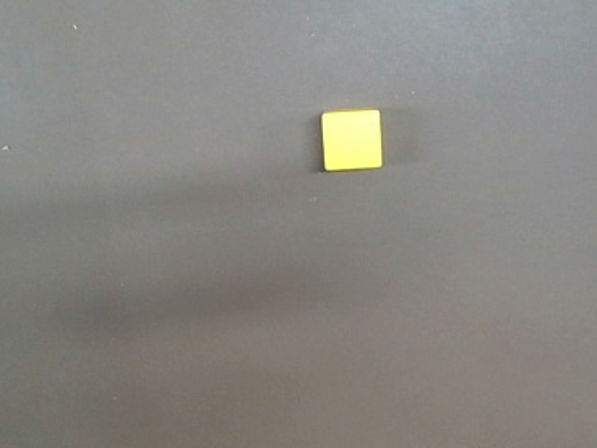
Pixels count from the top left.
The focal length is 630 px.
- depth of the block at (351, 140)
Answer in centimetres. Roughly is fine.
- 57 cm
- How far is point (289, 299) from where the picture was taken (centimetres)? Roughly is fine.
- 63 cm
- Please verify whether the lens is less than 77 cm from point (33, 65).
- yes
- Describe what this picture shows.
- A single yellow square block sits on a plain dark grey surface, with faint shadows around it.
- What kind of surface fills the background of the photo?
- A plain, dark grey flat surface
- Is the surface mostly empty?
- Yes, mostly empty
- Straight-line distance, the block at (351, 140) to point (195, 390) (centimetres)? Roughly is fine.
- 31 cm
